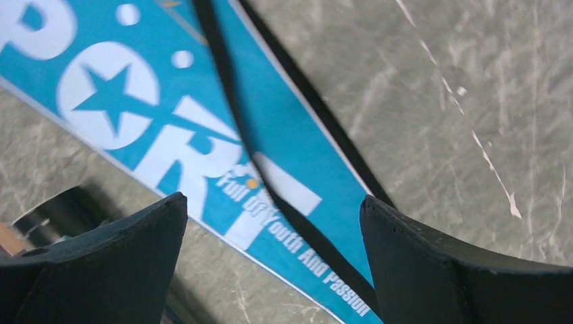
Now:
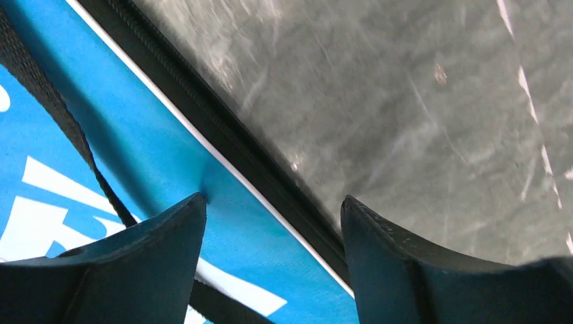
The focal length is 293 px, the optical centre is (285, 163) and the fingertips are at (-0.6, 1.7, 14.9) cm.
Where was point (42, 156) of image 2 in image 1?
[199, 96]
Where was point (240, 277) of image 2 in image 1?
[294, 176]
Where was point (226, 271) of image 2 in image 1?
[285, 170]
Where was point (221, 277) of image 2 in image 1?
[282, 177]
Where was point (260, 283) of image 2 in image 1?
[305, 181]
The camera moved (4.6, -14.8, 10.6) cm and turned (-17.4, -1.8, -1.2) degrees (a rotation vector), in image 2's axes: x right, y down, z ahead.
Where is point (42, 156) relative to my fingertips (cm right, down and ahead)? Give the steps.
Match in image 1: (199, 96)
Lens distortion: small
Without the rotation = (199, 96) rotated by (17.4, 1.8, 1.2) degrees = (201, -9)
Shift in y = -9 − 156 = -165 px
Pixels from centre = -9 − 163 = -172 px
Depth = (focal length × move down − pixels from centre × move ahead) ÷ shift = (293 × (-14.8) − (-172) × 10.6) ÷ (-165) = (-4336.4 − (-1823.2)) ÷ (-165) = -2513.2 ÷ (-165) = 15.2 cm
Right of the camera ≈ -12.8 cm
Down from the camera ≈ -0.4 cm
Offset = (right, down, depth) − fingertips = (-12.8, -0.4, 15.2) − (-0.6, 1.7, 14.9) = (-12.2, -2.1, 0.3) cm
Between the fingers? no
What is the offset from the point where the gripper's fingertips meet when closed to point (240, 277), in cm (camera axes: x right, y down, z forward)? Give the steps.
Match in image 1: (294, 176)
Lens distortion: small
Without the rotation = (294, 176) rotated by (17.4, 1.8, 1.2) degrees = (304, 86)
Shift in y = 86 − 277 = -191 px
Pixels from centre = 86 − 163 = -77 px
Depth = (focal length × move down − pixels from centre × move ahead) ÷ shift = (293 × (-14.8) − (-77) × 10.6) ÷ (-191) = (-4336.4 − (-816.2)) ÷ (-191) = -3520.2 ÷ (-191) = 18.4 cm
Right of the camera = (x − centre x) × depth ÷ focal length = (240 − 285) × 18.4 ÷ 293 = -2.8 cm
Down from the camera = (y − centre y) × depth ÷ focal length = (277 − 163) × 18.4 ÷ 293 = 7.2 cm
Offset = (right, down, depth) − fingertips = (-2.8, 7.2, 18.4) − (-0.6, 1.7, 14.9) = (-2.2, 5.5, 3.5) cm
Between the fingers? no
